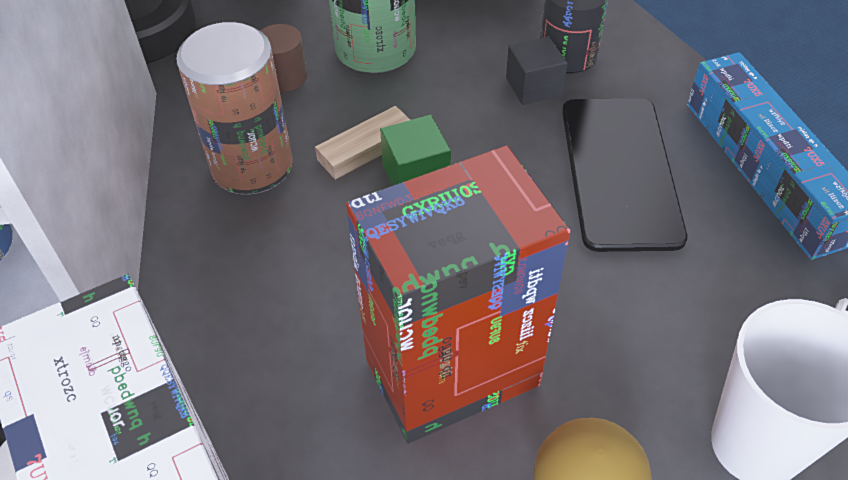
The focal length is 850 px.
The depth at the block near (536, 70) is 70.5 centimeters.
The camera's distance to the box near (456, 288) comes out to 42.8 centimeters.
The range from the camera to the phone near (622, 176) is 66.9 centimeters.
